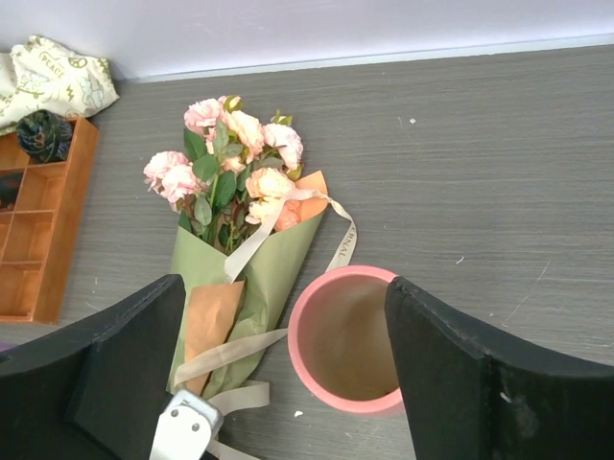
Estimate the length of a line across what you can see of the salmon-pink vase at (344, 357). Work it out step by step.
Physical span ~ 8.5 cm
Endpoints: (339, 268), (348, 412)
Apparent span = sqrt((348 - 339)**2 + (412 - 268)**2) = 144 px
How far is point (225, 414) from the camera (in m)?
0.488
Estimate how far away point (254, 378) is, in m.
0.529
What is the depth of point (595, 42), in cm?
55.5
